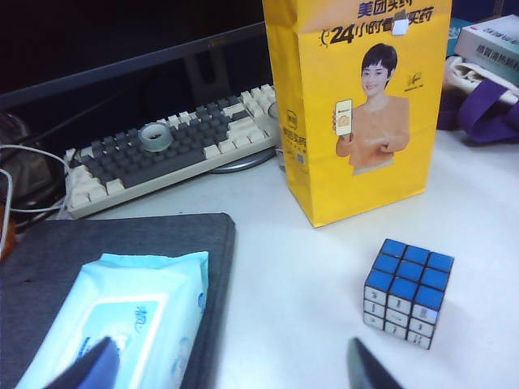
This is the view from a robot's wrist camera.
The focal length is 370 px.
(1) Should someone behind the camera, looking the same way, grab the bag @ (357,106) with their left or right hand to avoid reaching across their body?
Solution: right
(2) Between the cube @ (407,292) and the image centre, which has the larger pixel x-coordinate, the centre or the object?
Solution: the object
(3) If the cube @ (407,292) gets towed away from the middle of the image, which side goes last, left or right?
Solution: left
